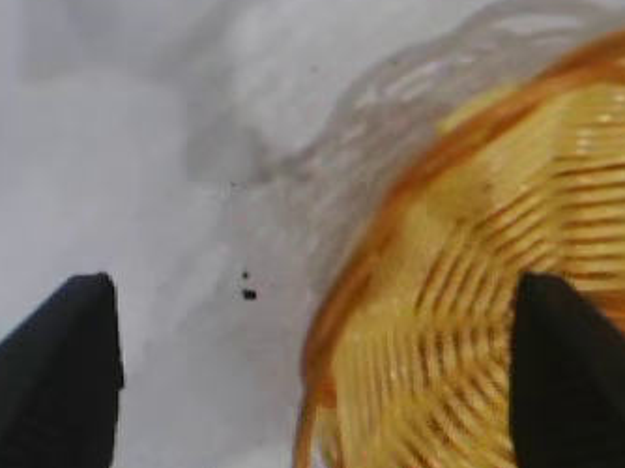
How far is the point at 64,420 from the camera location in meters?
0.09

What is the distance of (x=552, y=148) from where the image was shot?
0.521 ft

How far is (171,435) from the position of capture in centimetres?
18.8

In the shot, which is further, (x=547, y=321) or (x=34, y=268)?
(x=34, y=268)

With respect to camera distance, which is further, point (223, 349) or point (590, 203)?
point (223, 349)

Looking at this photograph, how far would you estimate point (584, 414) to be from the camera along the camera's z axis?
0.09m

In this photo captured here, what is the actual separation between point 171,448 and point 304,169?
5.9 centimetres

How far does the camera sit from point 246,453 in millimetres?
190

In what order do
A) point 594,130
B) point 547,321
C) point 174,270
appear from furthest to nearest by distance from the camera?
point 174,270 → point 594,130 → point 547,321

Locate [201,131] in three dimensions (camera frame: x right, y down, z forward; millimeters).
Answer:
(-20, -18, 172)

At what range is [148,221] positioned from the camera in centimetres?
17.6

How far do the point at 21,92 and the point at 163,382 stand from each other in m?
0.06

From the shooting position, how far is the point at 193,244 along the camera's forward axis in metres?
0.18

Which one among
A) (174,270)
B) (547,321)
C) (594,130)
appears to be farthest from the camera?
(174,270)

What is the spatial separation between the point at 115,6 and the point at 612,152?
88 millimetres

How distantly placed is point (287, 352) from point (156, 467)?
0.108ft

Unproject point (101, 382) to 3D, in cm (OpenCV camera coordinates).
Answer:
(-2.2, 1.6, 10.6)

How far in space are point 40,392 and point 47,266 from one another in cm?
8.6

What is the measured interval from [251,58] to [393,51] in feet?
0.08

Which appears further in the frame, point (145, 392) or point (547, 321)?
point (145, 392)

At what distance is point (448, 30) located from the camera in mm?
172

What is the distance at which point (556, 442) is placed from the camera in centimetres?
10.2

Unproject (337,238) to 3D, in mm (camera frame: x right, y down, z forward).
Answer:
(5, 1, 180)
